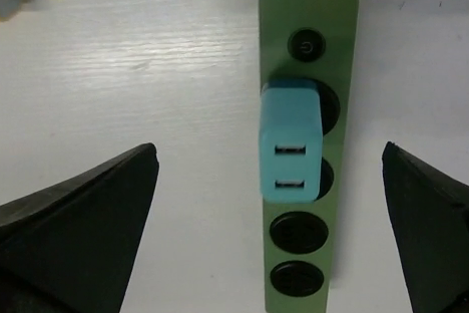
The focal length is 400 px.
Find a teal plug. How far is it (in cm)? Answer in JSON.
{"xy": [291, 142], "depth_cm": 15.4}
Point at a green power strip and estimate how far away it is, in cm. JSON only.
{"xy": [309, 7], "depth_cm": 17.5}
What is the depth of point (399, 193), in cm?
12.5
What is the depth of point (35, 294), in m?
0.08
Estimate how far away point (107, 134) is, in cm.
25.2
